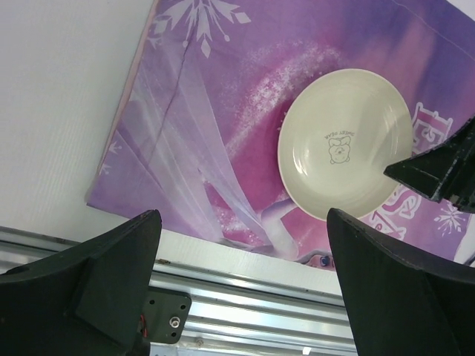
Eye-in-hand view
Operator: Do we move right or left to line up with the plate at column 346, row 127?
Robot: Right.
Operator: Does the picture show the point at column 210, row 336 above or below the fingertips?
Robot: Below.
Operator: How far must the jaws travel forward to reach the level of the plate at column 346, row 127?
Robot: Approximately 22.3 cm.
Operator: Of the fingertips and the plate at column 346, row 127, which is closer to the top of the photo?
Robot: The plate at column 346, row 127.
